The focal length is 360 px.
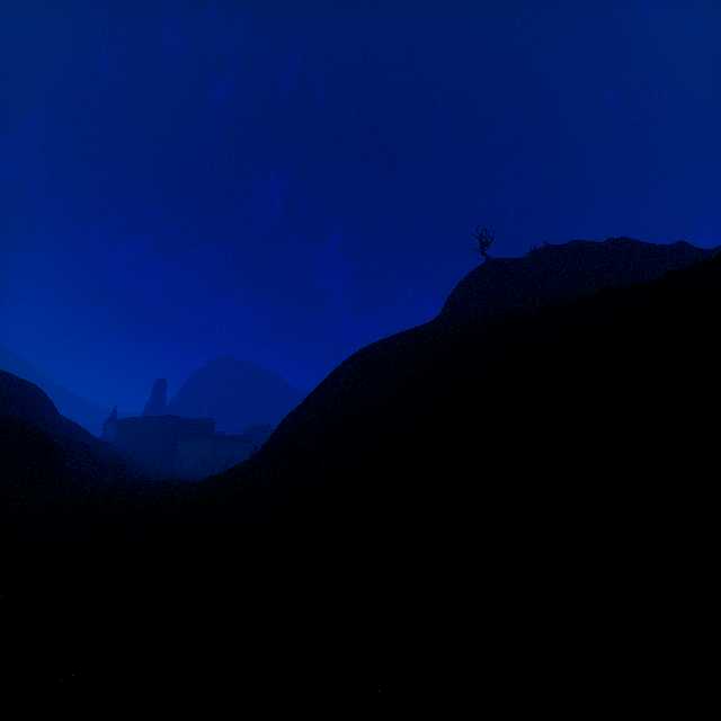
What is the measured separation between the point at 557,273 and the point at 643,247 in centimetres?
852

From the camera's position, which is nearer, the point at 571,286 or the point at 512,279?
the point at 571,286

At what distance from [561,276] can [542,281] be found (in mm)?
1453

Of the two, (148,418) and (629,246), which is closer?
(629,246)

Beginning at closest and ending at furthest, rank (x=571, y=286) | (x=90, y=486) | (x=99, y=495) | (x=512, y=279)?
(x=99, y=495) → (x=90, y=486) → (x=571, y=286) → (x=512, y=279)

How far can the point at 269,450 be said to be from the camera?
68.8 feet

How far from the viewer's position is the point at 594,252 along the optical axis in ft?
98.3

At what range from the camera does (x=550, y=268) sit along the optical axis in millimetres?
29125

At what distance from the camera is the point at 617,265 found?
27.7 meters

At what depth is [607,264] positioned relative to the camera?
28203 millimetres

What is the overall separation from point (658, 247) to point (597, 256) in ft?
17.6

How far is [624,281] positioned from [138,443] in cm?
8380

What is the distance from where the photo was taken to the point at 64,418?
46500mm

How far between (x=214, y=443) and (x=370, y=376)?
5657 cm

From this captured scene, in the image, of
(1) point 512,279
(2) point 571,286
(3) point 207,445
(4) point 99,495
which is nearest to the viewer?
(4) point 99,495

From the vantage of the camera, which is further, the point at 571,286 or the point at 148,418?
the point at 148,418

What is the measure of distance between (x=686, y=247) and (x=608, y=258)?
807 cm

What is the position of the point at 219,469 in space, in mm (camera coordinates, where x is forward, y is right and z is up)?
(68438, -26840, -20638)

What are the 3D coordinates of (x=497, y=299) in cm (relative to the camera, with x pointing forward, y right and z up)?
(2872, 1090, 489)

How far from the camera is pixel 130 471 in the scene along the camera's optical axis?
36.6m

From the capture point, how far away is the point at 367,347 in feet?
90.8

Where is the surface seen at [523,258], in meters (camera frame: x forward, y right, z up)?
(32.44, 14.65, 9.17)

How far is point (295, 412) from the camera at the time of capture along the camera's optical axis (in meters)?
23.6
